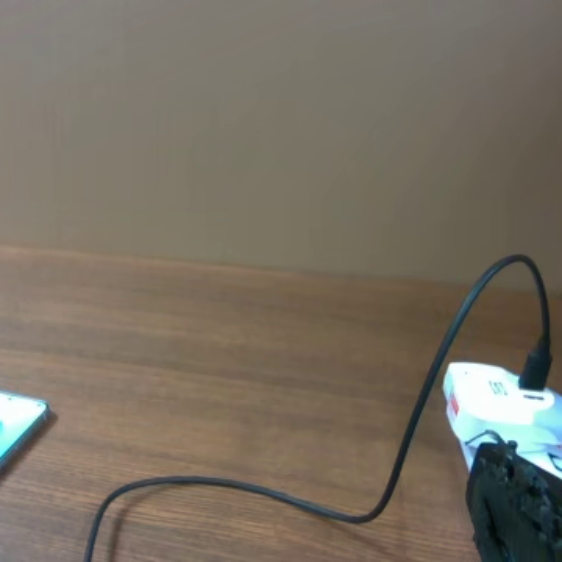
> How far would the fingers have to move in a straight line to touch the phone?
[1] 32 cm
[2] 17 cm
[1] 32 cm
